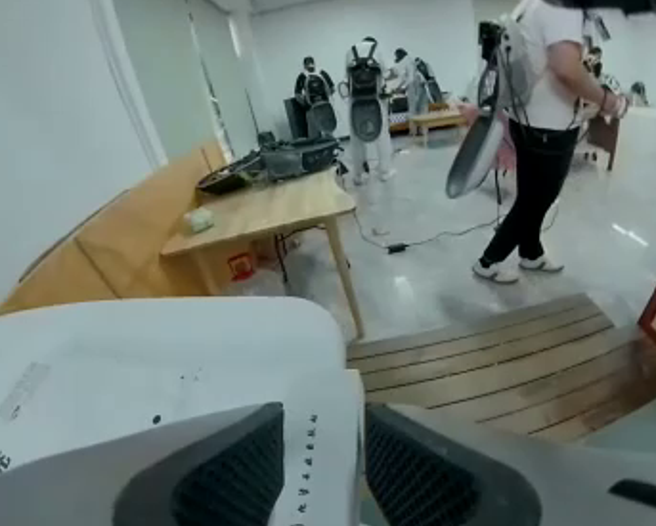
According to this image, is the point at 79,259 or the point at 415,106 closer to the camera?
the point at 79,259

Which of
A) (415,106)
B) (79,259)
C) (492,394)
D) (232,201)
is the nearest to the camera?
(79,259)

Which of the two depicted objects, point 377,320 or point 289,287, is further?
point 289,287

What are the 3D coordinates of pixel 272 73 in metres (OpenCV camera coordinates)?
(-0.899, -3.129, 4.218)

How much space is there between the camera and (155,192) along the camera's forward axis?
110.8 centimetres

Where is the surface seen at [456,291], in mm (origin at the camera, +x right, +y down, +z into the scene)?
(784, 174, 1681)

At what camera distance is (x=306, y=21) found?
380.7 cm

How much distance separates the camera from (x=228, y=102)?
3.18 m

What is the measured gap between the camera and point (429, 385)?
1.08 m

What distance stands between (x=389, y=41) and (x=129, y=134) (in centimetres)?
469.6

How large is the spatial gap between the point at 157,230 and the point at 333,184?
0.79m

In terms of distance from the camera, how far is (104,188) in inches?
34.38

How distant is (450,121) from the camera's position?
3.72 m

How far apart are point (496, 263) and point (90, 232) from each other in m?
2.02

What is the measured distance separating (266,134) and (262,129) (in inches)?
6.64

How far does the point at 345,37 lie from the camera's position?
3972 millimetres

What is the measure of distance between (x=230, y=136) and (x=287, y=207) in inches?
97.99

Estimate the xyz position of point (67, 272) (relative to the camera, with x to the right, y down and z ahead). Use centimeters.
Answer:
(-68.0, 2.3, 60.1)

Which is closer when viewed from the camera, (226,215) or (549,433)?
(549,433)

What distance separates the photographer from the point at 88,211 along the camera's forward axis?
0.79 m

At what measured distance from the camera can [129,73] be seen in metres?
0.99

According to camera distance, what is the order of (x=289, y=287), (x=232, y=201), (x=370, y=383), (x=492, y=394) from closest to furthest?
1. (x=492, y=394)
2. (x=370, y=383)
3. (x=232, y=201)
4. (x=289, y=287)

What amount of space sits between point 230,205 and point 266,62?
4.13 m
